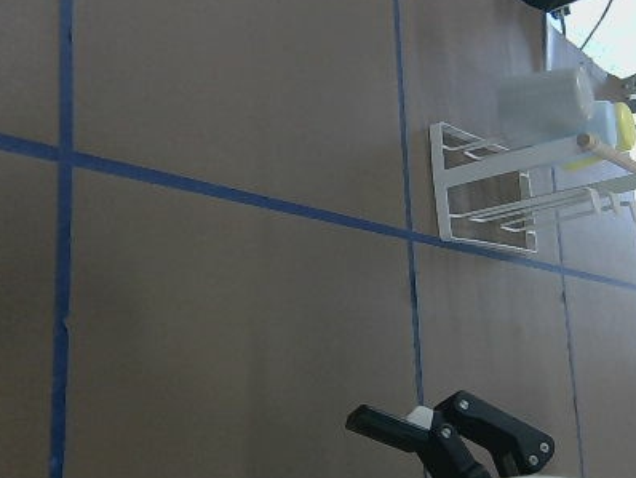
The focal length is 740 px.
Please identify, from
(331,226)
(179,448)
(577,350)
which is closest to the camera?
(179,448)

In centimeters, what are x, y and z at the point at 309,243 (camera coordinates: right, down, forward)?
(-0.8, 0.4, 63.6)

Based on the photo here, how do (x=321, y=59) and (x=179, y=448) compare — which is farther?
(x=321, y=59)

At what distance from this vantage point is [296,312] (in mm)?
609

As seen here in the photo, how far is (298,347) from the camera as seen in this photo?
1.972 ft

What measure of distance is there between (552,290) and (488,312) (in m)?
0.203

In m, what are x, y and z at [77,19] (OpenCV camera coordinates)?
(-0.156, -0.142, 0.489)

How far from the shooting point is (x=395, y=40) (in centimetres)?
80.4

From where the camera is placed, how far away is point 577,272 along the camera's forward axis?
1114 mm

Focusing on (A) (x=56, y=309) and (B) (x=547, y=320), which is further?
(B) (x=547, y=320)

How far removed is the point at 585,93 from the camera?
75.9 cm

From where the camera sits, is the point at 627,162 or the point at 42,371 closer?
the point at 42,371

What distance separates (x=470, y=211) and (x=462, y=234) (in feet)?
0.138

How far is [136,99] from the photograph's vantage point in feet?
1.691

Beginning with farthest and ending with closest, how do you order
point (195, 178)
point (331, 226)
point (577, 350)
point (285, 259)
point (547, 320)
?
point (577, 350), point (547, 320), point (331, 226), point (285, 259), point (195, 178)

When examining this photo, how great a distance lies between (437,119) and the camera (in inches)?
33.29

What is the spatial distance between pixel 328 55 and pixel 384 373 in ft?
0.991

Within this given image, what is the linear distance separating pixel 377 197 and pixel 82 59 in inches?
12.95

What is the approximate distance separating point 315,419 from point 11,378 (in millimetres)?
264

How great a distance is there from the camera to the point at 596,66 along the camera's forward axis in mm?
1344

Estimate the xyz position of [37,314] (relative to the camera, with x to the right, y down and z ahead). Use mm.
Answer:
(-163, 44, 432)

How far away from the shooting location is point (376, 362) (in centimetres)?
68.2

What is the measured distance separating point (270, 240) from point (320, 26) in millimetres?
228
